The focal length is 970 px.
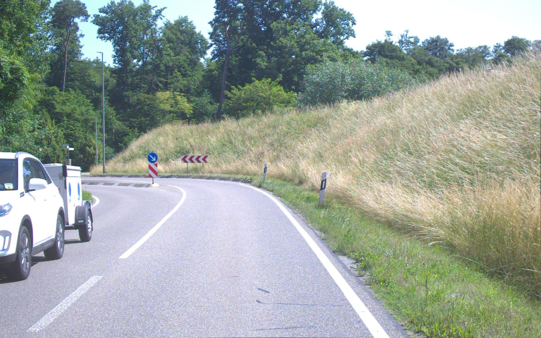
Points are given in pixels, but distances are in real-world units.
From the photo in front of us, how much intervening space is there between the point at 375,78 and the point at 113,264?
63.4 metres

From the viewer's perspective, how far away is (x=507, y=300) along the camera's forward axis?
8.95 m

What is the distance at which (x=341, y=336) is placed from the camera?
7949 millimetres

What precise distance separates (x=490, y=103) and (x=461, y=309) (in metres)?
20.0

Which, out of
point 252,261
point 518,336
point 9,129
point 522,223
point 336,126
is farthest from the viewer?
point 336,126

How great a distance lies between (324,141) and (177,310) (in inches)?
1777

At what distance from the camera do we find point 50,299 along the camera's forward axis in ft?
33.2

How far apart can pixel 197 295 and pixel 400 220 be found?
972cm

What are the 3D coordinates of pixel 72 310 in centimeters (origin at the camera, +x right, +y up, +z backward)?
(-192, -141, -945)

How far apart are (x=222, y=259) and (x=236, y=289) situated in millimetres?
2881

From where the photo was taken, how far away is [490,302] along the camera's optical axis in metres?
8.65

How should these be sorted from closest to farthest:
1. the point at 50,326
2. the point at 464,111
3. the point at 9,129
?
1. the point at 50,326
2. the point at 464,111
3. the point at 9,129

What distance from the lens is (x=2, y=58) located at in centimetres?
3141

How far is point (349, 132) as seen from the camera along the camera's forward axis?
167 ft

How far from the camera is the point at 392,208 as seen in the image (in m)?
21.2

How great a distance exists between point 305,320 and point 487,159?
40.7ft

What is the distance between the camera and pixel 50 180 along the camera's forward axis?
13.1 m

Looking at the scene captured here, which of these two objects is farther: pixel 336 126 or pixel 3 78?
pixel 336 126

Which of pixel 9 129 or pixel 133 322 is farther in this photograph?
pixel 9 129

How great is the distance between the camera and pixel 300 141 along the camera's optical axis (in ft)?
196

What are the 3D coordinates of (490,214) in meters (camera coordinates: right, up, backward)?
(3.12, -0.69, -13.57)

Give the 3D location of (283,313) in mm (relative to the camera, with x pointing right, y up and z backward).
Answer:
(140, -1375, -9056)

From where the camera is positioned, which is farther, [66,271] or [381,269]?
[66,271]
